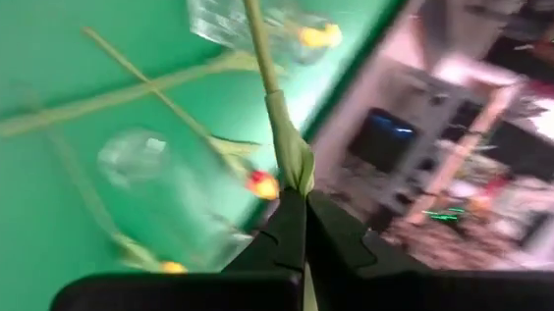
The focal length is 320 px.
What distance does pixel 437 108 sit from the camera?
291.2 cm

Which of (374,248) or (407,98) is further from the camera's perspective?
(407,98)

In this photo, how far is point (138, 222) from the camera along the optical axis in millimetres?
350

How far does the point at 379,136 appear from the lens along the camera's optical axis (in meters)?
2.80

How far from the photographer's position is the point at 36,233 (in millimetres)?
266

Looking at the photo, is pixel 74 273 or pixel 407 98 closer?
pixel 74 273

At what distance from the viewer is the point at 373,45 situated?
1.686ft

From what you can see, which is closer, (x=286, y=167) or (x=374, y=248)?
(x=374, y=248)

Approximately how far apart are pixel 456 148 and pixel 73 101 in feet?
10.20

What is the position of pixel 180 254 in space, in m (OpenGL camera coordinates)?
(-0.136, -0.139, -0.444)

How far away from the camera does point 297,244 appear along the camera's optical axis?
2.71 inches

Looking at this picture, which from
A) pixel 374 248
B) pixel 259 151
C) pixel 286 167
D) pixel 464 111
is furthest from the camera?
pixel 464 111

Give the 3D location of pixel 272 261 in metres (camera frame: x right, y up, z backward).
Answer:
(-0.001, -0.021, -0.062)

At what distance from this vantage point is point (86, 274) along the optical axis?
0.34 meters

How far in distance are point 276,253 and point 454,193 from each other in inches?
129.80

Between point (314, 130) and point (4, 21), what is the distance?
16.30 inches

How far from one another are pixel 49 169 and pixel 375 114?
2859 millimetres

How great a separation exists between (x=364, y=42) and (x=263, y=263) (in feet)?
1.68

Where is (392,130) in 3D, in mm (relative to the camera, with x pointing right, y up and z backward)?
(996, 213, -2788)

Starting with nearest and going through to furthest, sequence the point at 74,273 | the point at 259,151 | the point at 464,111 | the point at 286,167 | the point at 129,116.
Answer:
the point at 286,167 → the point at 129,116 → the point at 74,273 → the point at 259,151 → the point at 464,111

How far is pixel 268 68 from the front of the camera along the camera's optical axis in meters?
0.11

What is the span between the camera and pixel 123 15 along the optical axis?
0.23 meters

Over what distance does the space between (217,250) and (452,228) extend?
2.95 m
